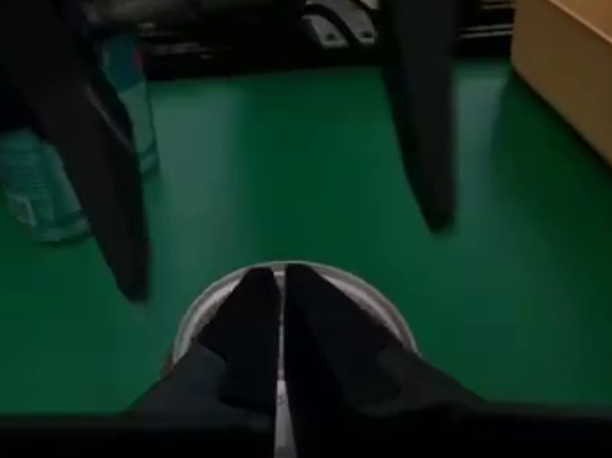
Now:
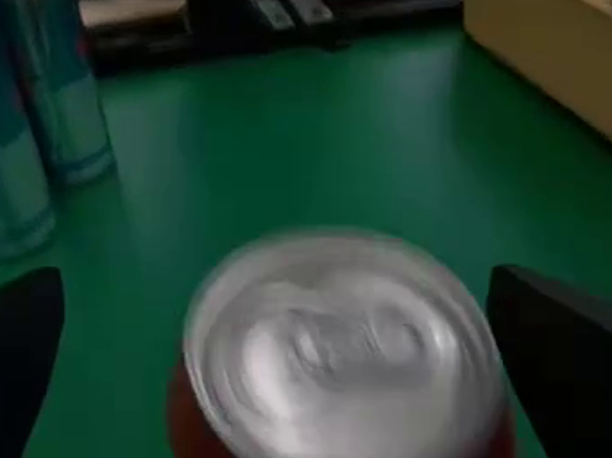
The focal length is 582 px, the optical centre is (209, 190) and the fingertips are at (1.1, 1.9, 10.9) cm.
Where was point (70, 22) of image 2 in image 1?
[130, 36]
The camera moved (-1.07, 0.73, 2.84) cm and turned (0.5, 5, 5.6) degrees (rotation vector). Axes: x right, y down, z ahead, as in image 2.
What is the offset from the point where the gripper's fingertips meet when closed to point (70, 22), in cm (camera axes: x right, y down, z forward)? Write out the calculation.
Same point in image 1: (130, 36)
Lens distortion: small
Corrected for the turn = (130, 36) rotated by (-0.5, -5, -5.6) degrees = (63, 50)
Disparity in y = 50 − 22 = 28 px
Pixels from centre = 50 − 190 = -140 px
Depth = (focal length × move down − pixels from centre × move ahead) / disparity = (582 × 0.73 − (-140) × 2.84) / 28 = (424.86 − (-397.6)) / 28 = 822.46 / 28 = 29.4 cm
Right of the camera = (x − centre x) × depth / focal length = (70 − 209) × 29.4 / 582 = -7.0 cm
Down from the camera = (y − centre y) × depth / focal length = (22 − 190) × 29.4 / 582 = -8.5 cm
From the fingertips = (right, down, depth) − fingertips = (-7.0, -8.5, 29.4) − (1.1, 1.9, 10.9) = (-8.1, -10.4, 18.5) cm
Between the fingers? no
